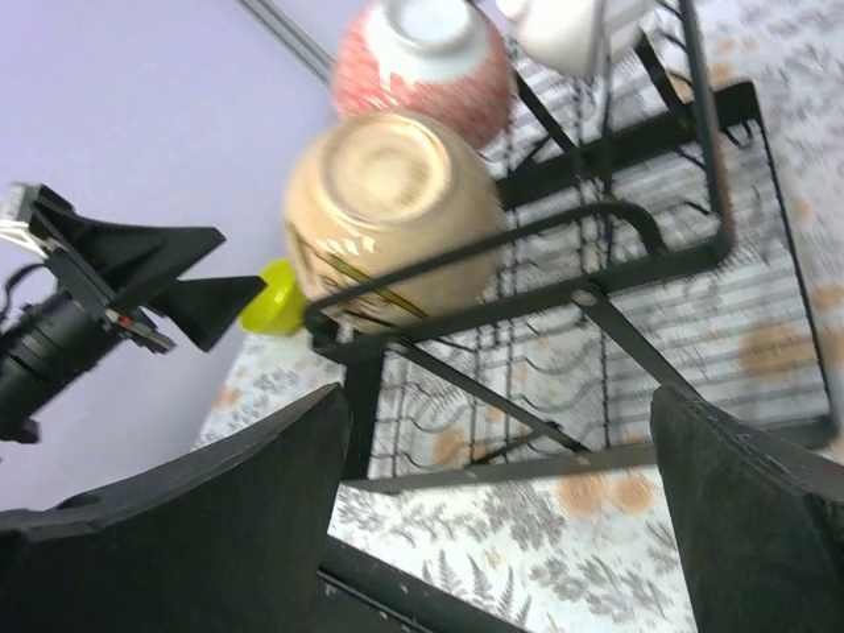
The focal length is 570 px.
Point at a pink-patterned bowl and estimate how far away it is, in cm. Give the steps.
Pixel: (423, 65)
Endpoints: (342, 44), (512, 84)
Size in pixels = sqrt((512 - 342)^2 + (84 - 44)^2) = 175 px
True size ≈ 9.8 cm
Depth = focal length * true size / size in pixels = 570 * 9.8 / 175 = 31.9 cm
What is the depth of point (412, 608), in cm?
48.4
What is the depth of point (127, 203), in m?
0.773
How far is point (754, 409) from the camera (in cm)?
39.4
